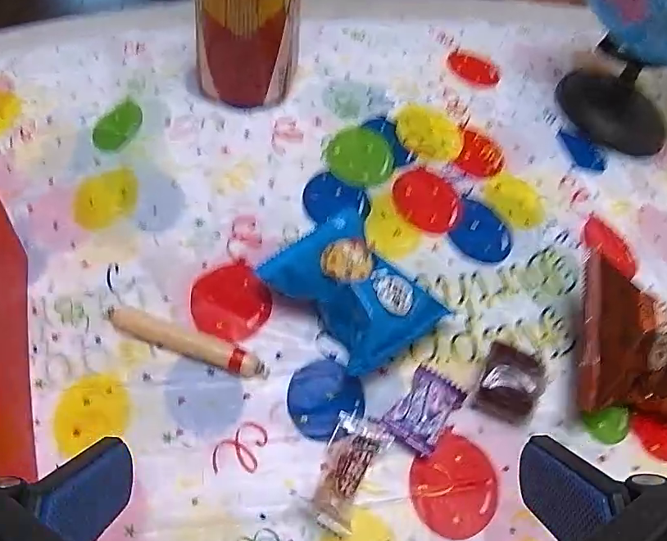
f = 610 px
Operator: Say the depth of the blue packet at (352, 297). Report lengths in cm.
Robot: That's 28.6 centimeters.
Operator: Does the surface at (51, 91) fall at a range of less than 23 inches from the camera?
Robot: Yes.
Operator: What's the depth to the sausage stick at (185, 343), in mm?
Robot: About 294 millimeters.
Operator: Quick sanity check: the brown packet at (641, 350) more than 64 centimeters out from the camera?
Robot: No.
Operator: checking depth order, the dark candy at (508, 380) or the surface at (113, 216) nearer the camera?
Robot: Going with the dark candy at (508, 380).
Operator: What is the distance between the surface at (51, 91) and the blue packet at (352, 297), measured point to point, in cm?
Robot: My estimate is 28.6 centimeters.
